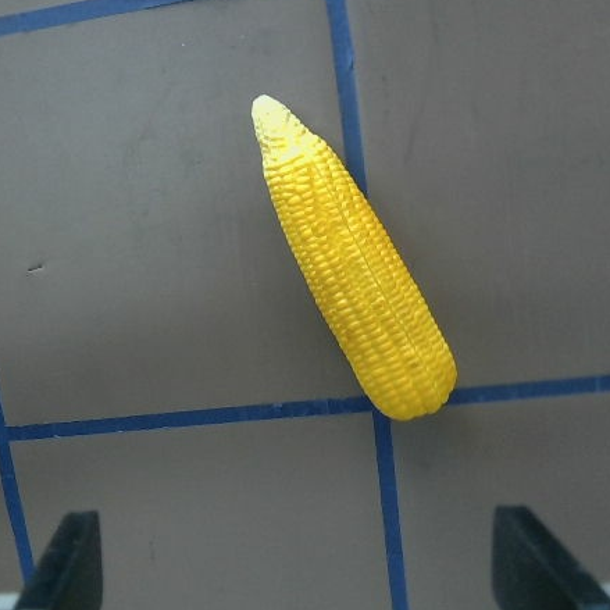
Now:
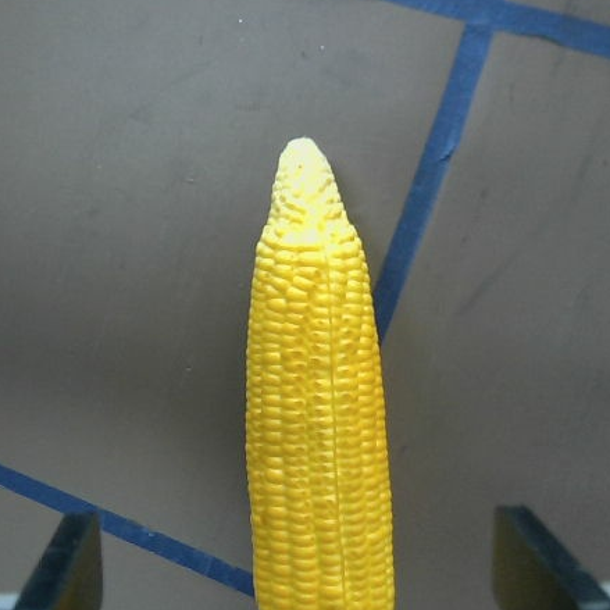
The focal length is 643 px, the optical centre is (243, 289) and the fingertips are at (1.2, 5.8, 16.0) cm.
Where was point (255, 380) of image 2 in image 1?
[302, 255]
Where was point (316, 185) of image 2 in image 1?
[282, 119]
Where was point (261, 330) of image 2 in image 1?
[292, 222]
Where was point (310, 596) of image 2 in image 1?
[397, 364]
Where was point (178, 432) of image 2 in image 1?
[268, 328]
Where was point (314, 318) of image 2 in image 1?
[321, 197]
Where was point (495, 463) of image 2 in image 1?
[472, 241]
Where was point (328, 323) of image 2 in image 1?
[330, 196]
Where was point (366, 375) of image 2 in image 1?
[367, 218]
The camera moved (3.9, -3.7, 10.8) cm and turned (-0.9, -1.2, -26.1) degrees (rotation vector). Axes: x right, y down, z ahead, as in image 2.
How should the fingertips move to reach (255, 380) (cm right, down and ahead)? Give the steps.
Match in image 1: (302, 255)
Lens distortion: small
Corrected for the turn = (302, 255) rotated by (0.9, 1.2, 26.1) degrees = (326, 278)
Shift in y = 278 - 380 = -102 px
Pixels from centre = 278 - 289 = -11 px
Depth = (focal length * move down - pixels from centre * move ahead) / shift = (643 * (-3.7) - (-11) * 10.8) / (-102) = (-2379.1 - (-118.8)) / (-102) = -2260.3 / (-102) = 22.2 cm
Right of the camera = (x - centre x) * depth / focal length = (255 - 243) * 22.2 / 643 = 0.4 cm
Down from the camera = (y - centre y) * depth / focal length = (380 - 289) * 22.2 / 643 = 3.1 cm
From the fingertips = (right, down, depth) - fingertips = (0.4, 3.1, 22.2) - (1.2, 5.8, 16.0) = (-0.8, -2.7, 6.2) cm
Between the fingers? no
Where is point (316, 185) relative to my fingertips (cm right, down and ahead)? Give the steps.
Match in image 1: (282, 119)
Lens distortion: small
Corrected for the turn = (282, 119) rotated by (0.9, 1.2, 26.1) degrees = (369, 146)
Shift in x = 369 - 316 = 53 px
Pixels from centre = 369 - 243 = 126 px
Depth = (focal length * move right - pixels from centre * move ahead) / shift = (643 * 3.9 - 126 * 10.8) / 53 = (2507.7 - 1360.8) / 53 = 1146.9 / 53 = 21.6 cm
Right of the camera = (x - centre x) * depth / focal length = (316 - 243) * 21.6 / 643 = 2.5 cm
Down from the camera = (y - centre y) * depth / focal length = (185 - 289) * 21.6 / 643 = -3.5 cm
From the fingertips = (right, down, depth) - fingertips = (2.5, -3.5, 21.6) - (1.2, 5.8, 16.0) = (1.3, -9.3, 5.6) cm
Between the fingers? no
